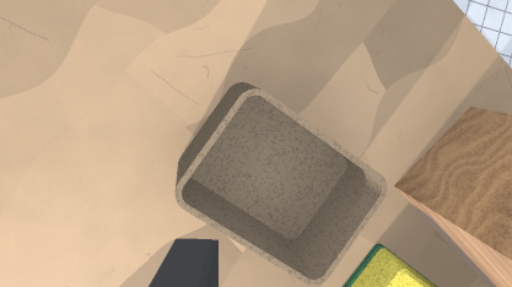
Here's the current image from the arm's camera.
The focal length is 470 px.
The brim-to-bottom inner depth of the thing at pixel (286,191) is 5.0cm.
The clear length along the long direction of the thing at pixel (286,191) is 7.7cm.
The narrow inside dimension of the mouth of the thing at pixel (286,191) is 5.5cm.
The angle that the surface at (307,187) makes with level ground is 0 degrees.
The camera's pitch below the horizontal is 77 degrees.
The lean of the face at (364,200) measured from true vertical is 0 degrees.
